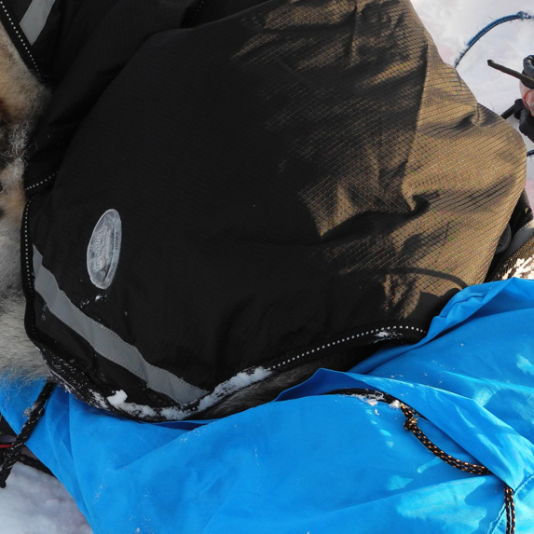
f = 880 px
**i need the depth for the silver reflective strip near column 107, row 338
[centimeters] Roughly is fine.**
88 cm, roughly.

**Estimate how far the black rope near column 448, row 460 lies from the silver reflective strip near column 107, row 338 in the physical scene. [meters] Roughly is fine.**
~0.37 m

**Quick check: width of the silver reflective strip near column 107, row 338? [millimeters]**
Approximately 27 mm.

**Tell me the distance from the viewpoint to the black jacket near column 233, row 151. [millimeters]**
Approximately 808 mm.

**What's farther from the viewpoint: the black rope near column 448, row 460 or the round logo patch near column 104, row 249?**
The farther one is the round logo patch.

